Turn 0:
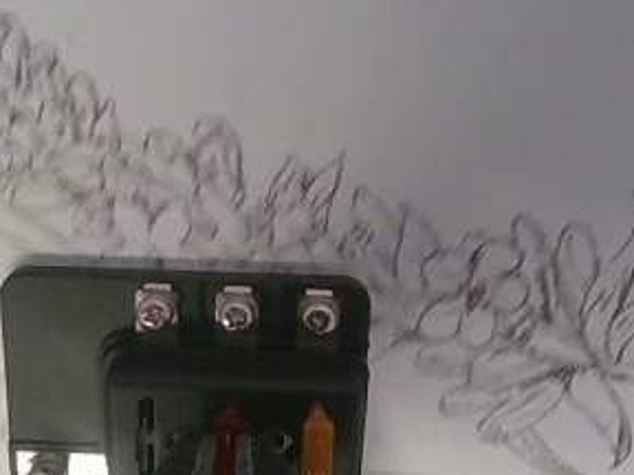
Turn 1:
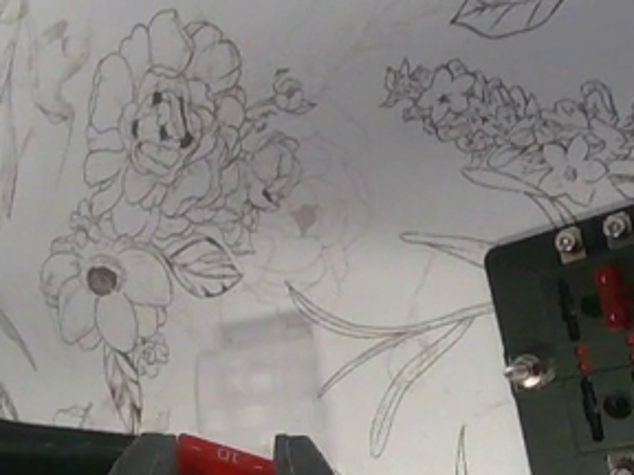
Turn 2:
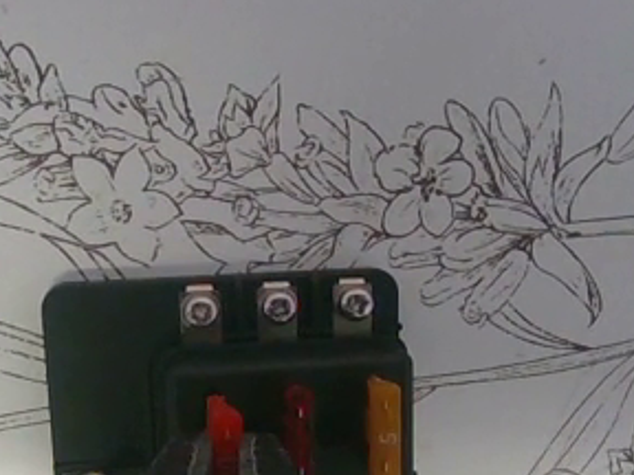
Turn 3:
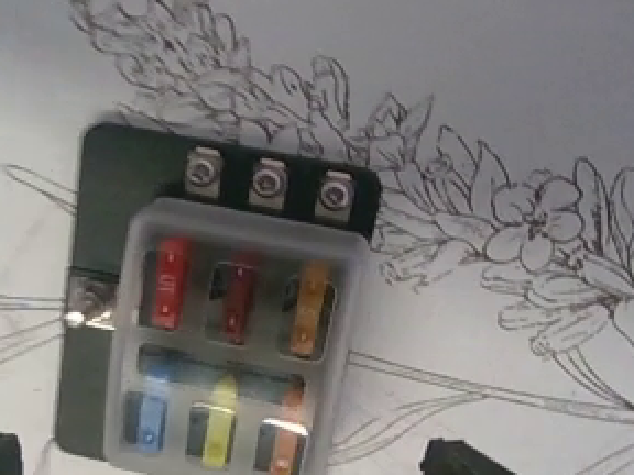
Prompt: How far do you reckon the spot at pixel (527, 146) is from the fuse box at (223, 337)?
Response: 3.1 inches.

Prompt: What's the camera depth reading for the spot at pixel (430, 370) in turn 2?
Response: 7.2 inches.

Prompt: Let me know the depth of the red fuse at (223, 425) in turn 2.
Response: 5.7 inches.

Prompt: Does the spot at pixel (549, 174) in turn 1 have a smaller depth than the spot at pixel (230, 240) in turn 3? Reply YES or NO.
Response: NO.

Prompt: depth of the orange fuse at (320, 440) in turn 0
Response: 6.1 inches.

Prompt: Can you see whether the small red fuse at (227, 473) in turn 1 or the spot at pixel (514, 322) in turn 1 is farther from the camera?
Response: The spot at pixel (514, 322) in turn 1.

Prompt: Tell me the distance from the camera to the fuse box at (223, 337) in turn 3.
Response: 7.2 inches.

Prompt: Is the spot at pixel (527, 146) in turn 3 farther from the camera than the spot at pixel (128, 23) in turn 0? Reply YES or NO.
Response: YES.

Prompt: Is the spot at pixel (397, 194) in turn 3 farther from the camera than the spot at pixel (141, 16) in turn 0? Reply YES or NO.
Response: YES.

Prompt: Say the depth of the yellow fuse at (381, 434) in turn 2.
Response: 6.2 inches.

